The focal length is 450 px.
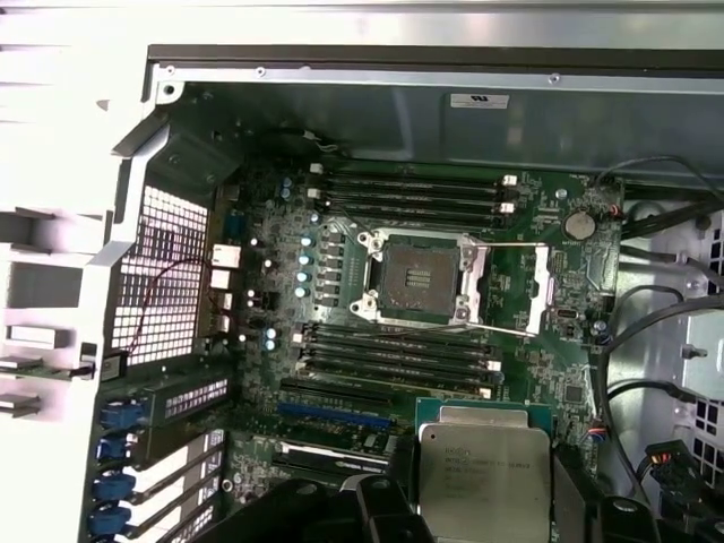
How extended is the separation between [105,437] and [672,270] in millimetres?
355

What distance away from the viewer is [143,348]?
0.256 metres

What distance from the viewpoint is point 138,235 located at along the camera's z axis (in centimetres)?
23.3

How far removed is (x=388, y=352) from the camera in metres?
0.312

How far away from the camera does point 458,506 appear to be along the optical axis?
5.63 inches

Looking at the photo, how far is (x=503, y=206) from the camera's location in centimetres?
29.1

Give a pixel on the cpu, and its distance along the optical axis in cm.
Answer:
[485,476], 14.4 cm

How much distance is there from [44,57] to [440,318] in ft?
1.359

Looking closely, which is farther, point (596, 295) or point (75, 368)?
point (596, 295)

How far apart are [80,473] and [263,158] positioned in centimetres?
22.9

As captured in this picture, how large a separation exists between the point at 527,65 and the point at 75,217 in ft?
1.198

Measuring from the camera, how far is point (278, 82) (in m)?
0.204

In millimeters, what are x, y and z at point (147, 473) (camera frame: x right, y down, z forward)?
(-121, 110, 252)

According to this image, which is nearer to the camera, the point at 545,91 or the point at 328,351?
the point at 545,91

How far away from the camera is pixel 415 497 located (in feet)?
0.472

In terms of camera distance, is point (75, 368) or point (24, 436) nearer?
point (75, 368)

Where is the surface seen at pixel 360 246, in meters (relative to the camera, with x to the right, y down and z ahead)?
(0.000, -0.024, 0.321)

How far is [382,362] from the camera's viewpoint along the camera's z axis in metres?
0.313
